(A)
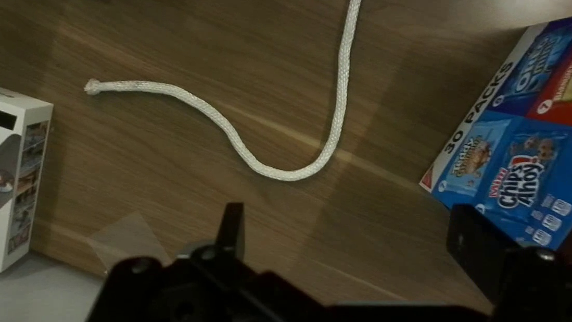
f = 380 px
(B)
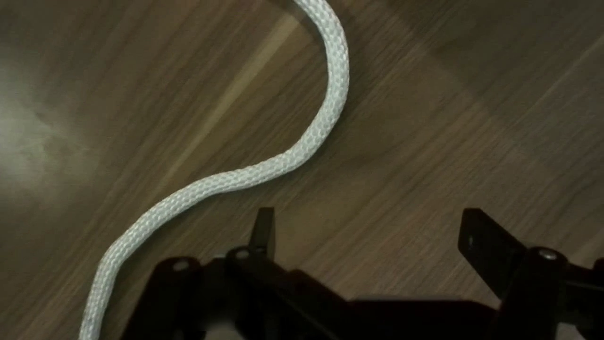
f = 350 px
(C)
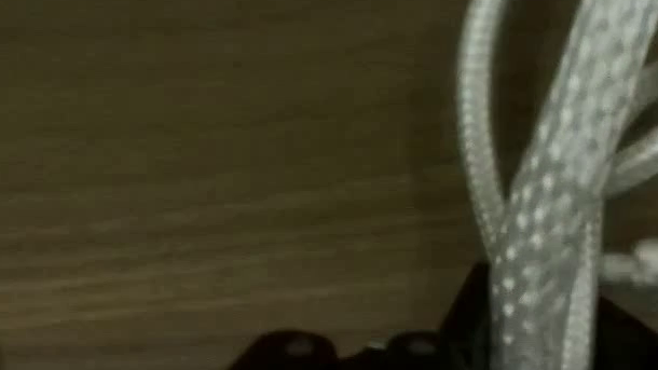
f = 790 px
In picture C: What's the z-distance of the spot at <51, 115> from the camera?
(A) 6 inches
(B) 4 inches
(A) 6 inches
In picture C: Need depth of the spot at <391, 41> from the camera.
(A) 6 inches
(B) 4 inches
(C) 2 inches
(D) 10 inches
(A) 6 inches
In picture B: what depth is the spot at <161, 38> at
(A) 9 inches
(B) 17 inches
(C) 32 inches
(A) 9 inches
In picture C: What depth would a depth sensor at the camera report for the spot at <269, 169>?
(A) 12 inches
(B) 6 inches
(B) 6 inches
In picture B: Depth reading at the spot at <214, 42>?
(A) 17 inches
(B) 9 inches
(B) 9 inches
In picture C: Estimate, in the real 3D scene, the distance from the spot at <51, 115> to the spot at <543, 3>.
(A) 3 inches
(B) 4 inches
(B) 4 inches
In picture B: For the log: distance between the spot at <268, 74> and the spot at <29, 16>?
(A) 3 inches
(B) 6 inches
(B) 6 inches
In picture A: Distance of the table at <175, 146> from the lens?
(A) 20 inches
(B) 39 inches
(A) 20 inches
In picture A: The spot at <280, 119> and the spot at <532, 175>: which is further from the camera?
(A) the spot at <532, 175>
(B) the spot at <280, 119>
(B) the spot at <280, 119>
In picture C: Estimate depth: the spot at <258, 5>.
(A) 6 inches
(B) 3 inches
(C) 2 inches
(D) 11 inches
(A) 6 inches
